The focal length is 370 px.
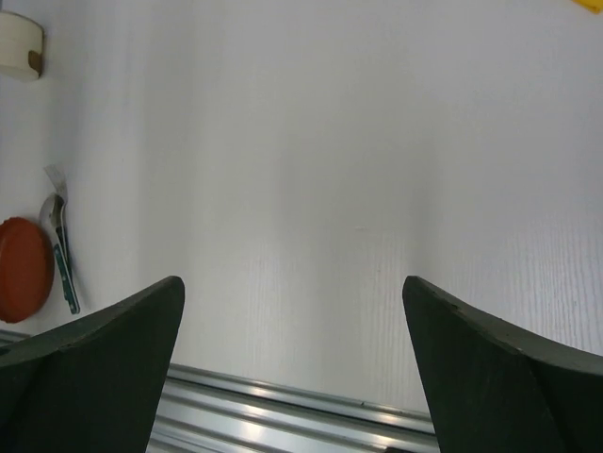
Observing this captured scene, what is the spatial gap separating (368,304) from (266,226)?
5.70 inches

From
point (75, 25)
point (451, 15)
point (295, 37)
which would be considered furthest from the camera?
point (75, 25)

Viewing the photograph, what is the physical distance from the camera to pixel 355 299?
0.378 m

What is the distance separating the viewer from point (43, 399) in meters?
0.067

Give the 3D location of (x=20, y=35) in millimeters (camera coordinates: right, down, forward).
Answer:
(-464, -320, 604)

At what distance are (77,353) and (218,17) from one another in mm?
504

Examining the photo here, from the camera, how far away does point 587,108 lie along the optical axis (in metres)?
0.306

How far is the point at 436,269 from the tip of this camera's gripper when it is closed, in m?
0.237

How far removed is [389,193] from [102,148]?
438 mm

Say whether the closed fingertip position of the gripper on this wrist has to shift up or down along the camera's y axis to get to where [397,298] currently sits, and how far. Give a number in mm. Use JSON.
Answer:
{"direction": "down", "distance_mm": 47}

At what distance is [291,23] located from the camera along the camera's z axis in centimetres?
42.9

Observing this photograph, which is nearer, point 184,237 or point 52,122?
point 184,237

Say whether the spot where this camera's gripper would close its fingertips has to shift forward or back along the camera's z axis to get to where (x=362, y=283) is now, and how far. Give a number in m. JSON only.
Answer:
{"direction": "forward", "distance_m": 0.227}

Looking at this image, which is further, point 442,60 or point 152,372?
point 442,60

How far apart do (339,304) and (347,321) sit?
0.019 m

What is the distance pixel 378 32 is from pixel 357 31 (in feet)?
0.077

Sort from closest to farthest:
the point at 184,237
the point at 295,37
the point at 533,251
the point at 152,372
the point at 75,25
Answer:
1. the point at 152,372
2. the point at 533,251
3. the point at 295,37
4. the point at 184,237
5. the point at 75,25

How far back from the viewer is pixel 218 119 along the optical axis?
46.4cm

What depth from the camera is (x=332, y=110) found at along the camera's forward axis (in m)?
0.400

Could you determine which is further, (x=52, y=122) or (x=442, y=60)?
(x=52, y=122)

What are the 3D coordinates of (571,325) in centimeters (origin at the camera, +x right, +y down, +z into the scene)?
(22.3, 7.9, 30.1)

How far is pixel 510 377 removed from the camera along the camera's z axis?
0.075 meters

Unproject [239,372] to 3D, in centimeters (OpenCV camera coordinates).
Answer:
(-7.2, 16.6, 42.9)

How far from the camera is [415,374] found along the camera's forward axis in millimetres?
350

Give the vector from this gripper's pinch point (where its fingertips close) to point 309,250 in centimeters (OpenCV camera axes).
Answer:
(1.3, 0.2, 25.2)

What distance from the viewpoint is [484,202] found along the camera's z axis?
1.093 feet

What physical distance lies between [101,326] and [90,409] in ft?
0.061
